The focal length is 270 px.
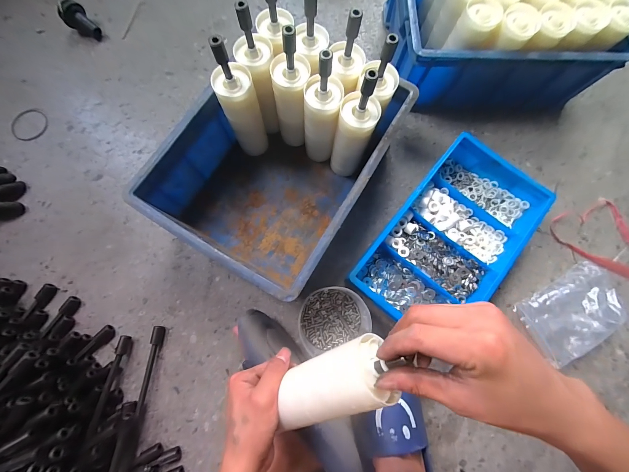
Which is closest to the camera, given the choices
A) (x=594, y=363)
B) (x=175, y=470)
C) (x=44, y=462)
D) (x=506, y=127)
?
(x=44, y=462)

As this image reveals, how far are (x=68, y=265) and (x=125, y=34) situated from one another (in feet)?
1.796

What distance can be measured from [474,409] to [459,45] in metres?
0.563

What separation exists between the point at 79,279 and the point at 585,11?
1011 millimetres

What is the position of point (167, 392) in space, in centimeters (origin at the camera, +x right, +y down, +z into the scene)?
(-25.8, 27.4, 46.7)

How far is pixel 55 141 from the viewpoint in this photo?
1.862ft

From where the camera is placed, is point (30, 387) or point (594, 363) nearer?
point (30, 387)

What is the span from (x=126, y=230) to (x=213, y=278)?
7.90 inches

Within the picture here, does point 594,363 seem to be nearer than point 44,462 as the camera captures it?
No

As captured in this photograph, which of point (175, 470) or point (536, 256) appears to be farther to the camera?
point (536, 256)

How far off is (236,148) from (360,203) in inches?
11.14

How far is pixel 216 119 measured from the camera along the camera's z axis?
462 mm

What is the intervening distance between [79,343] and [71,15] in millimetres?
697

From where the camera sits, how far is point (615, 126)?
0.586m

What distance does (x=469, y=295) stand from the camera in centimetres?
46.1

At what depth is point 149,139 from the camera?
569 millimetres

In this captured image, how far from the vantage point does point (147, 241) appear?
51.4 cm

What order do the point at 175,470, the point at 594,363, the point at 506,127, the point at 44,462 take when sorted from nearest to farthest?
the point at 44,462 → the point at 175,470 → the point at 594,363 → the point at 506,127

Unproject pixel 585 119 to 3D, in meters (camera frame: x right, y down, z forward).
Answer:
(0.606, -0.261, 0.597)

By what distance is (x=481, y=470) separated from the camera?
45.7 cm

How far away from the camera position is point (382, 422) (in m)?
0.399

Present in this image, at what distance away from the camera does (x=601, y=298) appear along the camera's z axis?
0.481 m

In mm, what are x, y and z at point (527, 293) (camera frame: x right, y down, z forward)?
(415, 111, 518)
